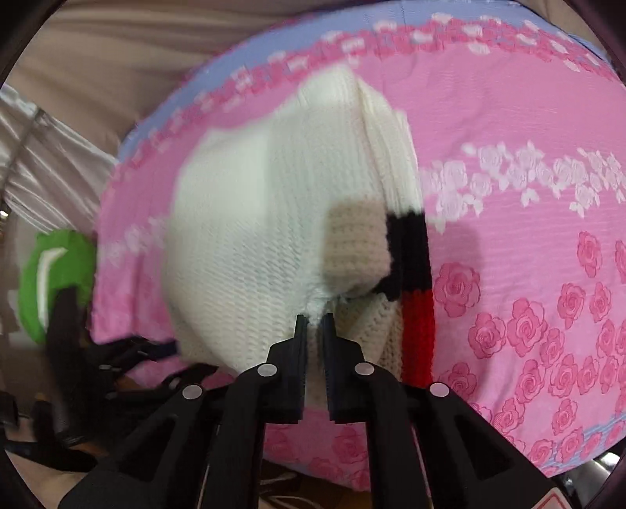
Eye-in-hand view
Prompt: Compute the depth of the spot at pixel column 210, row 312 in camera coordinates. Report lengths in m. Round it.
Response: about 0.14 meters

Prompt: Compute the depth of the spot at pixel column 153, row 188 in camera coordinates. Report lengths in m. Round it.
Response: about 0.35 meters

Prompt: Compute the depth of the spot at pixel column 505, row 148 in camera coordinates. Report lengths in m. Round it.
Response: about 0.14 meters

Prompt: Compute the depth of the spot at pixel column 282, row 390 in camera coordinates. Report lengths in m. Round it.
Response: about 0.07 meters

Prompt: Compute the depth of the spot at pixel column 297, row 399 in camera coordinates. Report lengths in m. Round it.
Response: about 0.07 meters

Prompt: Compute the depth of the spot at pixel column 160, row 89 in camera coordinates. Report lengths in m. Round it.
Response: about 0.52 meters

